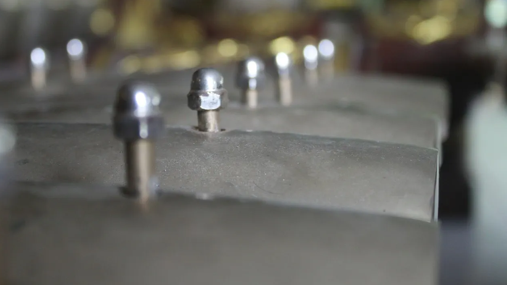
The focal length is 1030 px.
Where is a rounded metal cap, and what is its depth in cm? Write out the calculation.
Position in the image: (137, 112)
Edges: (137, 82), (138, 139)
Apparent span = √((138 - 137)² + (139 - 82)²) = 57 px
Actual span ≈ 1.5 cm
Depth = focal length · actual span / apparent span = 1030 · 1.5 / 57 = 27.1 cm
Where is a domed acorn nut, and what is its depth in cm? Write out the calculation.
Position in the image: (207, 98)
Edges: (206, 68), (209, 132)
Apparent span = √((209 - 206)² + (132 - 68)²) = 64 px
Actual span ≈ 2.0 cm
Depth = focal length · actual span / apparent span = 1030 · 2.0 / 64 = 32.2 cm
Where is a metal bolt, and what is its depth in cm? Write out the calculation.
Position in the image: (138, 136)
Edges: (136, 82), (142, 201)
Apparent span = √((142 - 136)² + (201 - 82)²) = 119 px
Actual span ≈ 3.1 cm
Depth = focal length · actual span / apparent span = 1030 · 3.1 / 119 = 26.8 cm
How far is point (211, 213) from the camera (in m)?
0.268
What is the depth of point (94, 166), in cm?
31.5
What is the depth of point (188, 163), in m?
0.311
